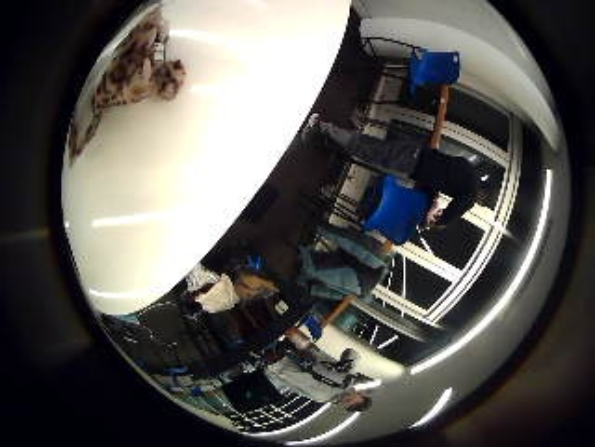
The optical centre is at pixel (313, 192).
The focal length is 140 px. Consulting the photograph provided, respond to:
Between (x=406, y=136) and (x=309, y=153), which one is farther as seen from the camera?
(x=406, y=136)

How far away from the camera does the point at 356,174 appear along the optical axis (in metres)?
2.324

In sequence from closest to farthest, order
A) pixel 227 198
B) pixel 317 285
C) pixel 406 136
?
pixel 227 198
pixel 317 285
pixel 406 136

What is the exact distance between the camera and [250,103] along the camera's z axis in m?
0.146

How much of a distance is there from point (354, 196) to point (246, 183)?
233.5 cm

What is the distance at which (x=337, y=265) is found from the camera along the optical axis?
3.443 ft

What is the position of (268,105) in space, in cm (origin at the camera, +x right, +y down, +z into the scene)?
(-6.2, -11.3, 16.5)

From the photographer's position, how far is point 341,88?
140.5 centimetres

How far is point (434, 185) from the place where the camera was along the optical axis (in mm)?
804

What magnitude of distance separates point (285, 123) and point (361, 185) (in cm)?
230.1

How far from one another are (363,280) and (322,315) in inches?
85.58

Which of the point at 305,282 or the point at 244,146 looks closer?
the point at 244,146

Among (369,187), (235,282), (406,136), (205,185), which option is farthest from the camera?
(369,187)

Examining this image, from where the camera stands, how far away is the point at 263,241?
1348mm

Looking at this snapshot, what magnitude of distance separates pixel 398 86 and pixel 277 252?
10.616 ft

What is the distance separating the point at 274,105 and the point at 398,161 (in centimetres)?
100.6

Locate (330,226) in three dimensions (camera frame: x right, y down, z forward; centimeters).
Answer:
(13.1, 32.4, 119.4)

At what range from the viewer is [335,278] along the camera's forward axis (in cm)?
94.7

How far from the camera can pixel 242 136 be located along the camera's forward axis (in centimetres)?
15.9

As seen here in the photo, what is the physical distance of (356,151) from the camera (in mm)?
1107

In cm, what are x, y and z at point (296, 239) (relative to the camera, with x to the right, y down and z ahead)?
(-25.0, 68.1, 182.7)

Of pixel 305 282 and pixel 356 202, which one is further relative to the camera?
pixel 356 202

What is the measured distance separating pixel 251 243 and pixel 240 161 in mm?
1304
